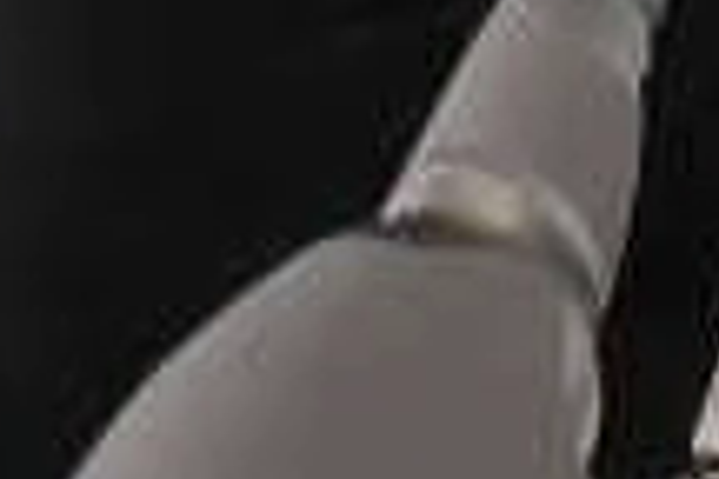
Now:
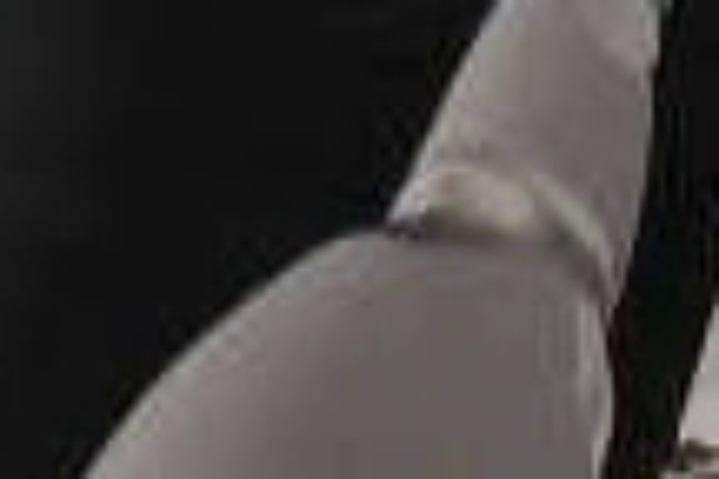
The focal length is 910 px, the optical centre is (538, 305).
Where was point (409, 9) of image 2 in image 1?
[401, 27]
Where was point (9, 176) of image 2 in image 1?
out of view
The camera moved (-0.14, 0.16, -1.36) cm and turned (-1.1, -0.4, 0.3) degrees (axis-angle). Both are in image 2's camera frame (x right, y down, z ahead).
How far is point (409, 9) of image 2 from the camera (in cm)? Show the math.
Match in image 1: (401, 27)
Lens distortion: too large to triangulate
Depth ≈ 100.1 cm
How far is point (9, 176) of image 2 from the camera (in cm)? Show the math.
Match in image 1: out of view, so can't triangulate
Depth ≈ 109.4 cm
